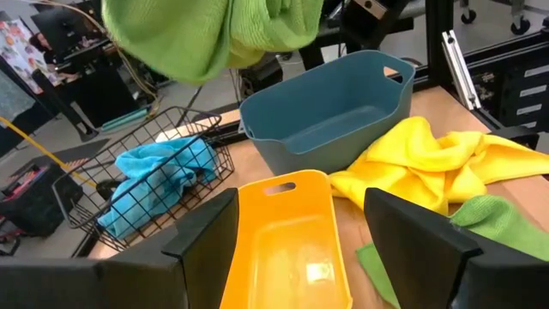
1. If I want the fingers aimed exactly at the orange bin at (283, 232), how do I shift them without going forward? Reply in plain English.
In the wrist camera view, aligning the jaws with the orange bin takes a move of 0.0 inches to the left and 7.4 inches down.
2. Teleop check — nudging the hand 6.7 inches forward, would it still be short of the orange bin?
yes
